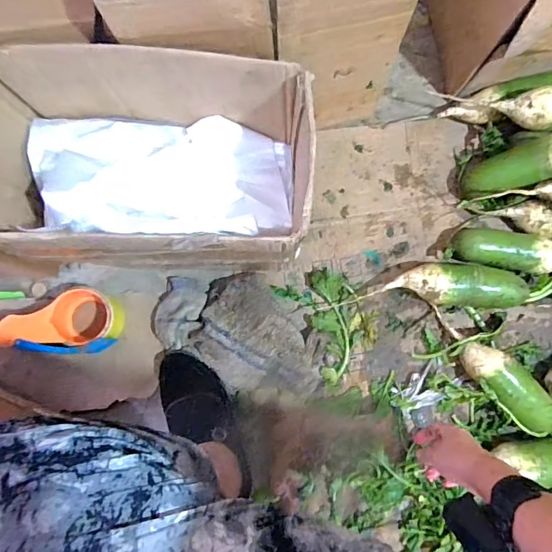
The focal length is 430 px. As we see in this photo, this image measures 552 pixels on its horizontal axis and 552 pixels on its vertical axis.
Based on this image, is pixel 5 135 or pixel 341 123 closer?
pixel 5 135

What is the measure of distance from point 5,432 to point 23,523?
0.065 m

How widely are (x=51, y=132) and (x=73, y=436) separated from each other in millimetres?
398

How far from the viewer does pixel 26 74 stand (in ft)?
1.651

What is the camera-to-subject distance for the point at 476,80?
66.0 cm

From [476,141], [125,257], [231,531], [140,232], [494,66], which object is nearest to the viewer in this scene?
[231,531]

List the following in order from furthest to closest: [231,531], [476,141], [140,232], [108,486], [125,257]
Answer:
[476,141] → [125,257] → [140,232] → [231,531] → [108,486]

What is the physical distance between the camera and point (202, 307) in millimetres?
644

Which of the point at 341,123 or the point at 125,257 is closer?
the point at 125,257

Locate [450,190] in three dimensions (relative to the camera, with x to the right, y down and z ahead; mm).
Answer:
(299, -142, 706)

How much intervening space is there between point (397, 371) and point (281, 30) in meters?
0.488

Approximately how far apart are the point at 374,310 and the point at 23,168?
1.669ft

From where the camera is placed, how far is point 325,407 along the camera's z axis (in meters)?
0.643

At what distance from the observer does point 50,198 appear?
19.00 inches

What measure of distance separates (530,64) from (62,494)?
2.633ft

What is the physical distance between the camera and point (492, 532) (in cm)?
36.3

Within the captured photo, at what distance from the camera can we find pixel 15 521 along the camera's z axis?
0.776ft

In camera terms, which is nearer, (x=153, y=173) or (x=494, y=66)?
(x=153, y=173)

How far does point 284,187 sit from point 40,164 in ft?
0.974

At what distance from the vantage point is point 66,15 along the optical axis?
1.613ft

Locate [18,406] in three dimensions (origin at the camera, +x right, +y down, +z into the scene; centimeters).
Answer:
(-34.3, 18.0, 60.9)

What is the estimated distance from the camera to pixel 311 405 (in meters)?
0.647

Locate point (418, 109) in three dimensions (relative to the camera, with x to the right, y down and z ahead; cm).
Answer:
(24.6, -28.0, 72.4)
